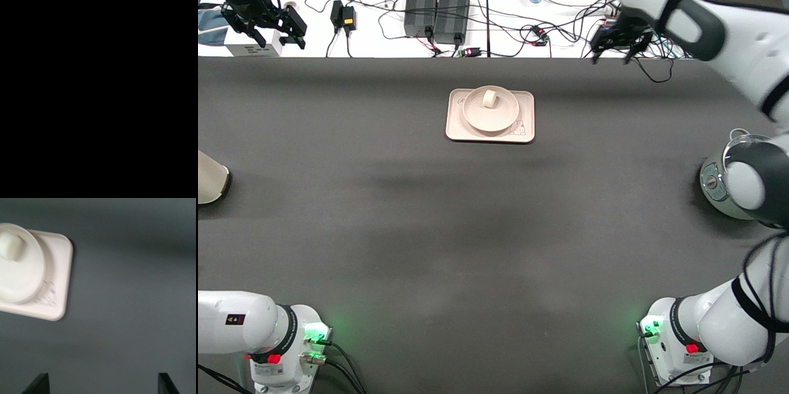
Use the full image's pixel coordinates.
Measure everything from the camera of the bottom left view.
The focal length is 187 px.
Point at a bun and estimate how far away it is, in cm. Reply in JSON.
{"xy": [10, 247], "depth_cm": 47.1}
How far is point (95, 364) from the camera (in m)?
0.513
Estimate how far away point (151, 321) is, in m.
0.481
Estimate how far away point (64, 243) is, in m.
0.478
